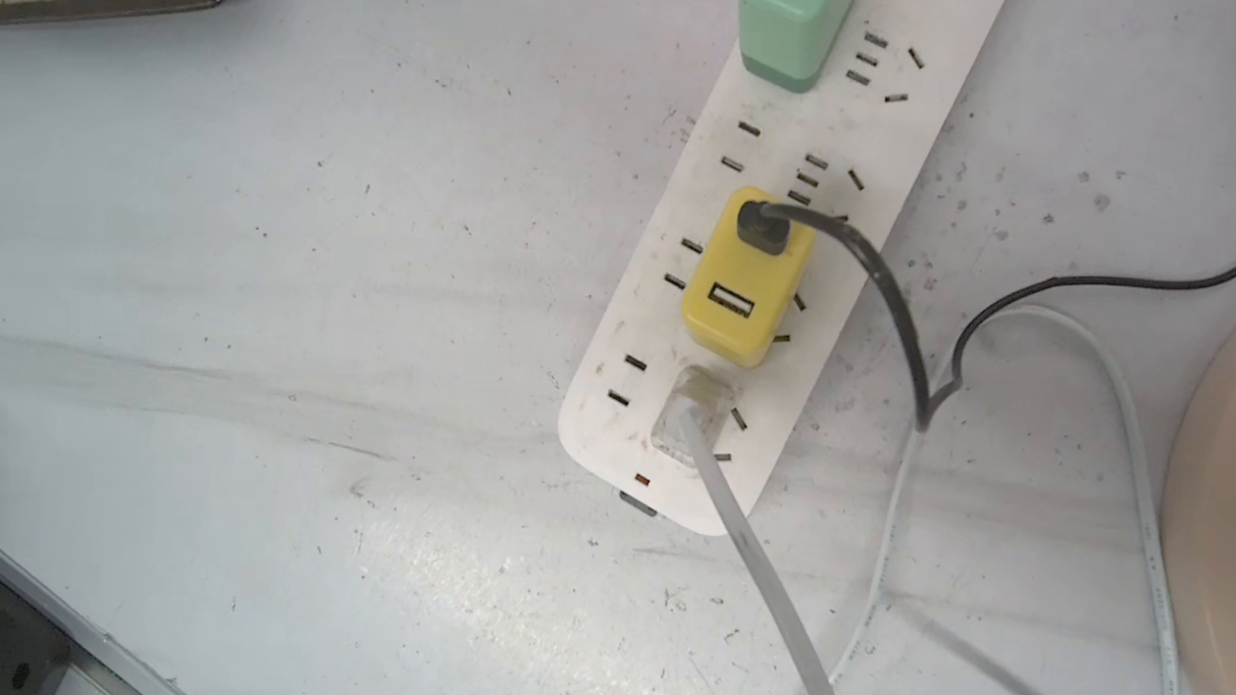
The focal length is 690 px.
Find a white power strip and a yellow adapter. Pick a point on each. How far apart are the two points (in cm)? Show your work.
White power strip: pixel (832, 147), depth ~ 23.6 cm
Yellow adapter: pixel (743, 283), depth ~ 19.0 cm
Offset across the image ~ 6.1 cm
Depth offset = 23.6 - 19.0 = 4.6 cm
Total distance = sqrt(offset across the image**2 + depth offset**2) = sqrt(6.1**2 + 4.6**2) = 7.6 cm
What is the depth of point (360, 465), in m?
0.280
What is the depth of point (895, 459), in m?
0.252
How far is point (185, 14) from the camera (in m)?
0.302
